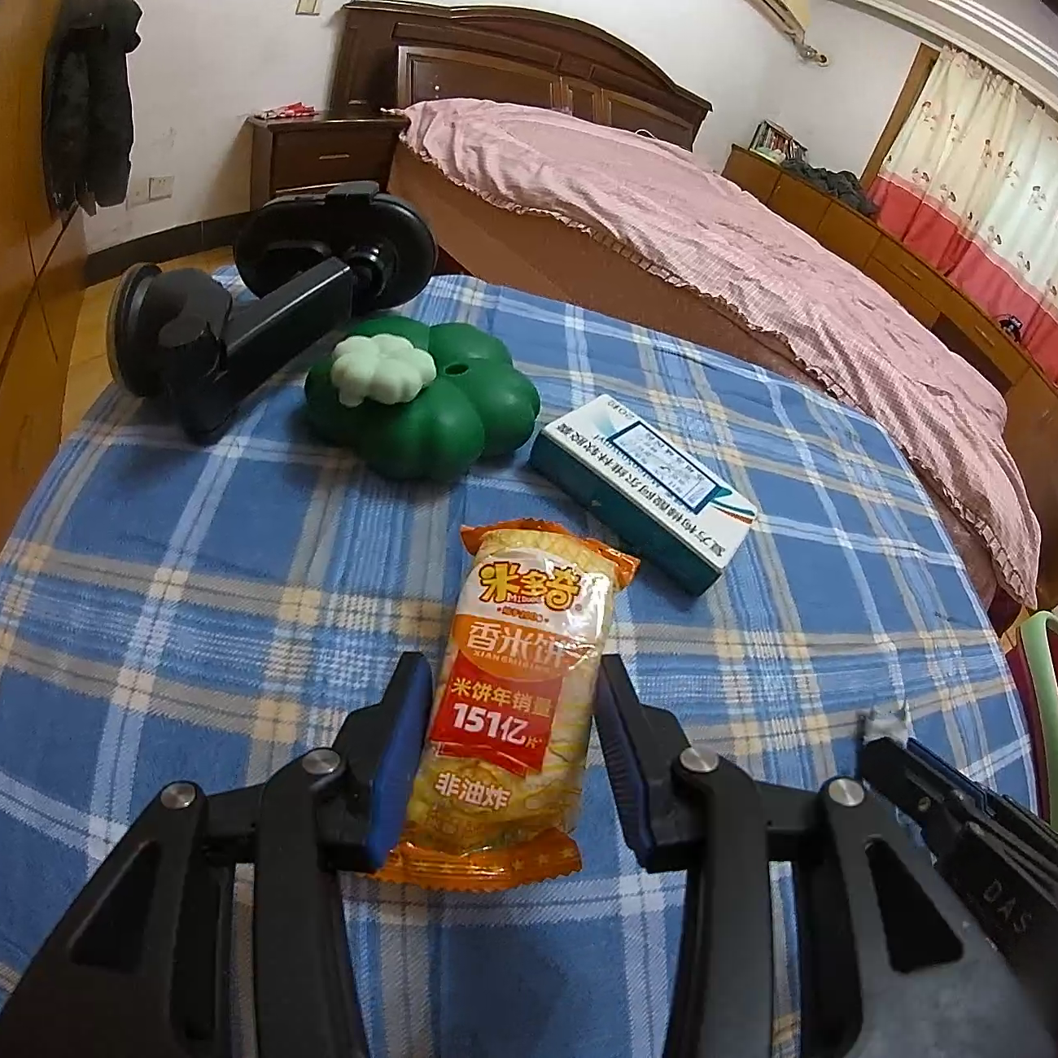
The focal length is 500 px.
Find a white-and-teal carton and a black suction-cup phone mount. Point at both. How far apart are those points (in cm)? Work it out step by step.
White-and-teal carton: at (646, 495), depth ≈ 18.3 cm
Black suction-cup phone mount: at (264, 300), depth ≈ 16.7 cm
Offset in the image plane ≈ 17.1 cm
Depth offset = 18.3 - 16.7 = 1.6 cm
Straight-line distance = √(offset in the image plane² + depth offset²) = √(17.1² + 1.6²) = 17.2 cm
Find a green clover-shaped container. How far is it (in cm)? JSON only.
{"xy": [435, 407], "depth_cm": 17.3}
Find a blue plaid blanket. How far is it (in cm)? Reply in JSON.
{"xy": [197, 530], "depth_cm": 14.9}
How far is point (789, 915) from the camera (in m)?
0.113
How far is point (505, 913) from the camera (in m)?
0.105
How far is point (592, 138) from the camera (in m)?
1.362
